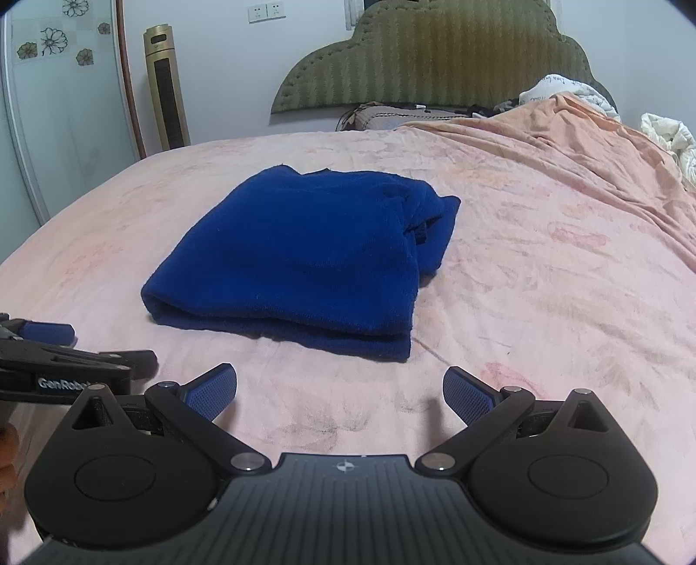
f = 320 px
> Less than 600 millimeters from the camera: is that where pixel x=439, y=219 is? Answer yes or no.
Yes
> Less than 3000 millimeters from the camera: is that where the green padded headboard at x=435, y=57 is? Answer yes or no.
Yes
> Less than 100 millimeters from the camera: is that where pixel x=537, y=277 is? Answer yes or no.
No
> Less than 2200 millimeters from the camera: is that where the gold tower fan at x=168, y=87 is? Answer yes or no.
Yes
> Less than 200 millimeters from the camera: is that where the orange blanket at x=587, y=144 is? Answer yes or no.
No
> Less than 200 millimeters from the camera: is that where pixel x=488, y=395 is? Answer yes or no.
Yes
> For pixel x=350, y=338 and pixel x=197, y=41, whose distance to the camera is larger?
Pixel x=197, y=41
